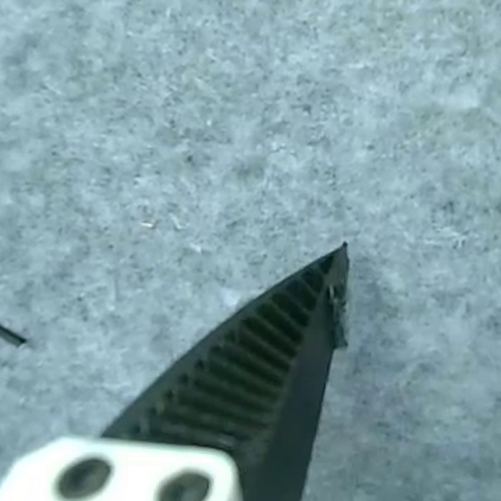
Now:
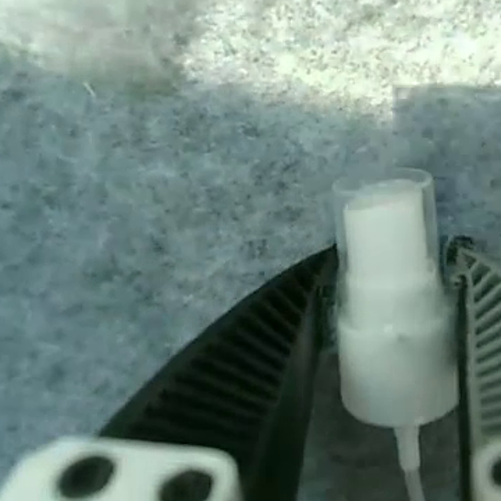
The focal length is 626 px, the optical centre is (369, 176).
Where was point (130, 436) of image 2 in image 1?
on the gripper
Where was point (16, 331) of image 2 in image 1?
out of view
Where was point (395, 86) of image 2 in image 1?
out of view
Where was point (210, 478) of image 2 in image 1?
on the gripper
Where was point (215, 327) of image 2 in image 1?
on the gripper
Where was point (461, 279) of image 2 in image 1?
on the gripper
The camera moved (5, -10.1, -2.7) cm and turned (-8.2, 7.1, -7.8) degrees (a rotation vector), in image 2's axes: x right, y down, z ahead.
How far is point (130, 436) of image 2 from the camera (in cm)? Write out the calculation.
In image 1: it moves with the camera, so can't triangulate
Depth ≈ 8.2 cm
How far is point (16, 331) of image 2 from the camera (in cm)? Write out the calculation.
In image 1: out of view, so can't triangulate
Depth ≈ 13.1 cm
